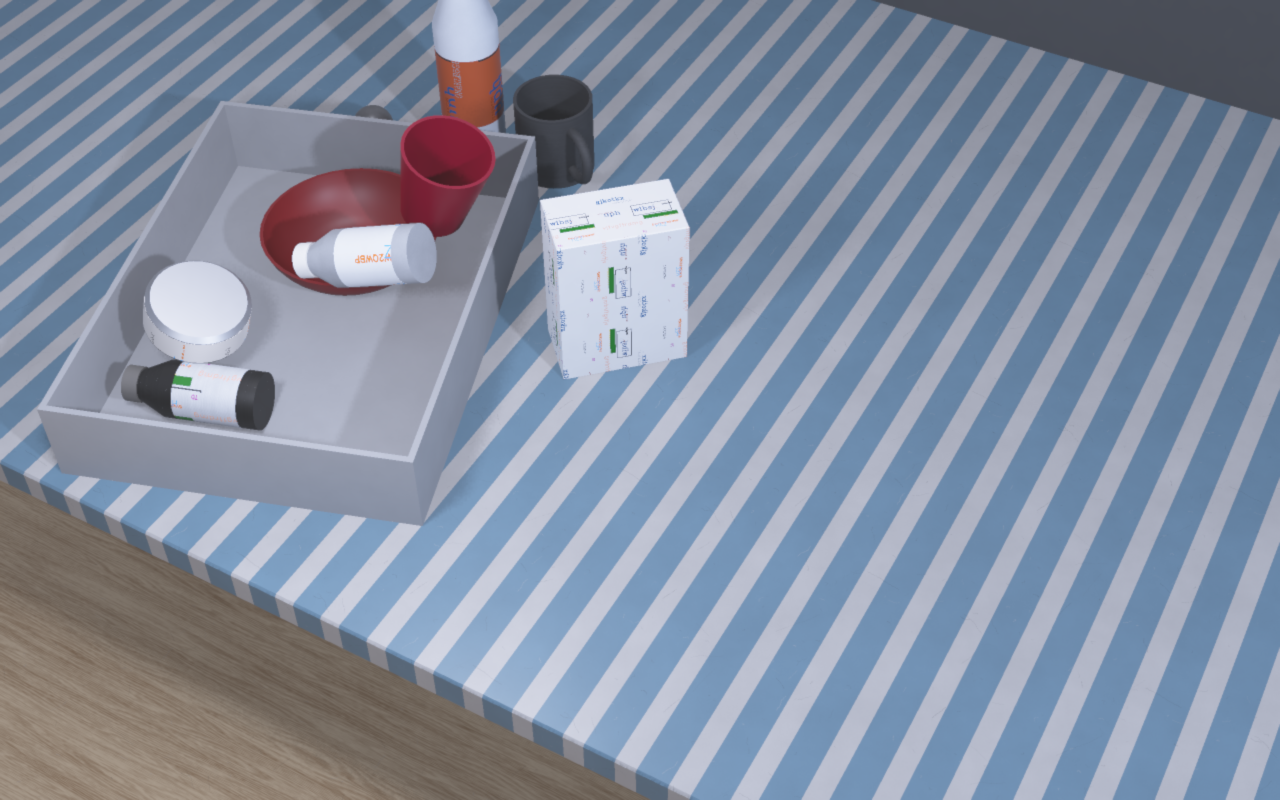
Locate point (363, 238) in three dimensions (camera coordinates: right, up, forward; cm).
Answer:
(-22.8, 13.3, 138.5)

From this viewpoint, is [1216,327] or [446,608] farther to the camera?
[1216,327]

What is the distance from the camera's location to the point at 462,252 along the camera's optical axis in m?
1.524

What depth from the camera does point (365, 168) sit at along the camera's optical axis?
1.539 meters

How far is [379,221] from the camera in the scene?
5.057ft

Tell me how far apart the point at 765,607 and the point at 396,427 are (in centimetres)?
34.4

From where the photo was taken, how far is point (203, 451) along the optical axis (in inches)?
50.87

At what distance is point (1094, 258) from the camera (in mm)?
1519

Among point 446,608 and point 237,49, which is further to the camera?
point 237,49

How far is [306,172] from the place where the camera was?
160.1cm

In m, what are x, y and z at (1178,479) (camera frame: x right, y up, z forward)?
(0.429, -0.063, 1.338)

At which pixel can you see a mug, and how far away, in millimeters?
(557, 138), 1547 millimeters

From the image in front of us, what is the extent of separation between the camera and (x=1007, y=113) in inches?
65.64

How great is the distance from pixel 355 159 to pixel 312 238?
0.099 meters

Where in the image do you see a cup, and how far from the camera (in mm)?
(443, 163), 1479 mm

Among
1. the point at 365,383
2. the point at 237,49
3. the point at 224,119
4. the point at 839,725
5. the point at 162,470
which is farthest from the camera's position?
the point at 237,49

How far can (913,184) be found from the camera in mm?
1592

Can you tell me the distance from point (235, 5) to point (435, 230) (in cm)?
50.9

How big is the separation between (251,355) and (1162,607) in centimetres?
76.9
